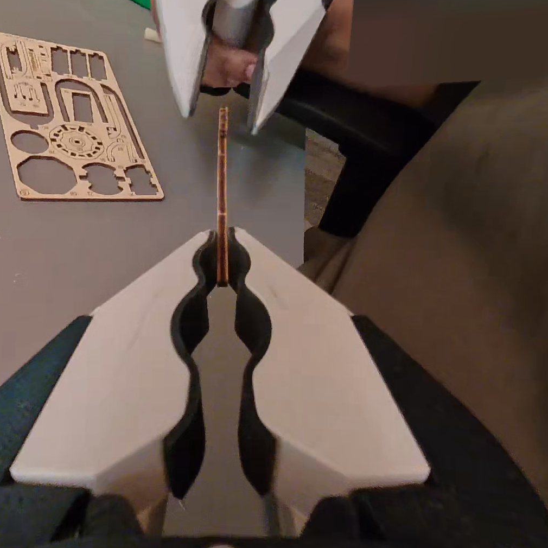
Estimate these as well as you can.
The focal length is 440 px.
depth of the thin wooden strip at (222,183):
16 cm
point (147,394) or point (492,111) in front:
point (147,394)
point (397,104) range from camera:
41 cm
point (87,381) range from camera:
8 cm
